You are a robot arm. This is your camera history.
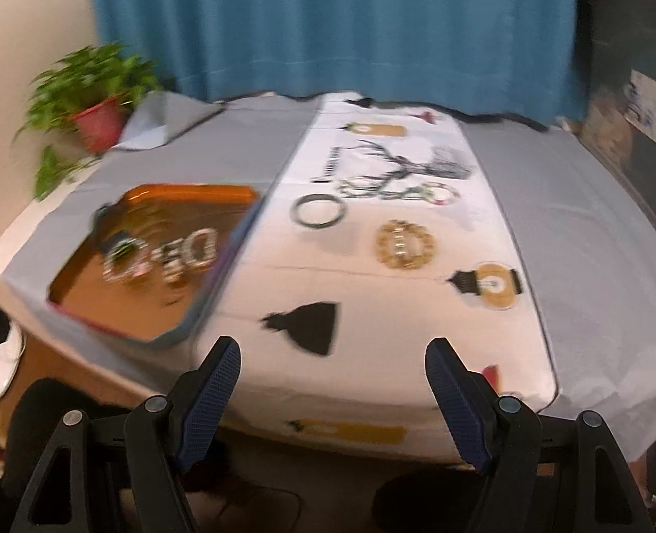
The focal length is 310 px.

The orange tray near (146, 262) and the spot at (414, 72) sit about 631mm from each other.
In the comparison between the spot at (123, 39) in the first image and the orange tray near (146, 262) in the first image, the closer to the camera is the orange tray near (146, 262) in the first image.
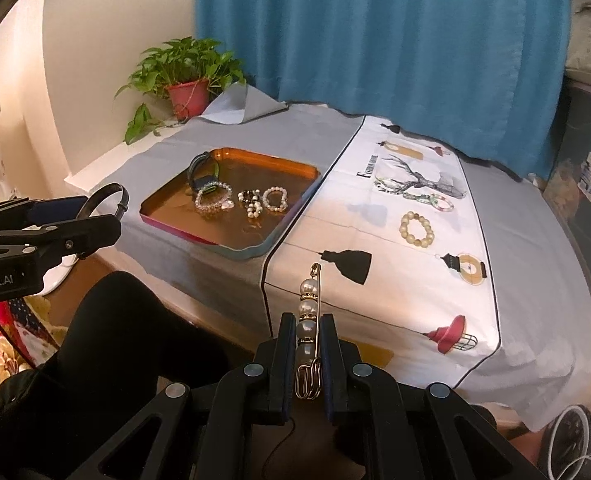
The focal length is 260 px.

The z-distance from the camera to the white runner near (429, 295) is 285mm.
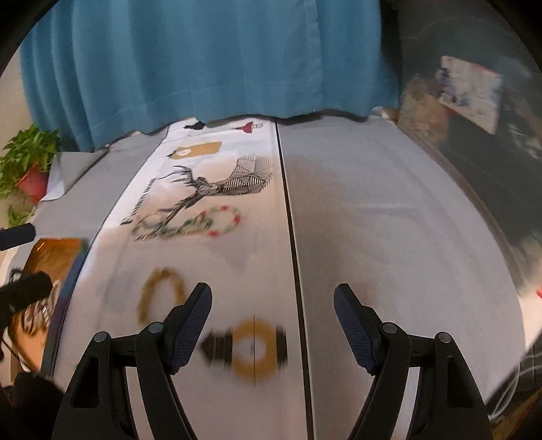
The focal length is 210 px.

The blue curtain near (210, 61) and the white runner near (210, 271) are 469mm apart.
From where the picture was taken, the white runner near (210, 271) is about 213mm away.
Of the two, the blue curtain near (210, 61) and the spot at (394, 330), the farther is the blue curtain near (210, 61).
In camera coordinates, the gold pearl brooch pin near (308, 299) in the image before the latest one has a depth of 133mm.
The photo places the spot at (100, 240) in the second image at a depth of 120mm.
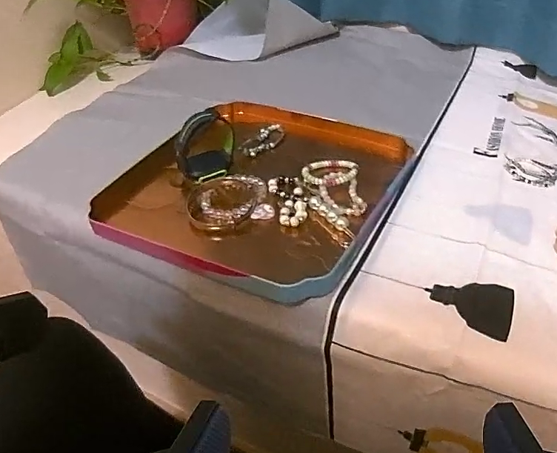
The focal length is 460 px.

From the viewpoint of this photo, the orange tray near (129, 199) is 452mm away.
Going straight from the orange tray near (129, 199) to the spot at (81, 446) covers 250mm.
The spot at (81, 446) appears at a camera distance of 279mm.
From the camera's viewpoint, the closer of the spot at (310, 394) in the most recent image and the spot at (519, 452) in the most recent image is the spot at (519, 452) in the most recent image.
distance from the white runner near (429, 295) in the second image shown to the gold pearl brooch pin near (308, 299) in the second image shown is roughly 226mm
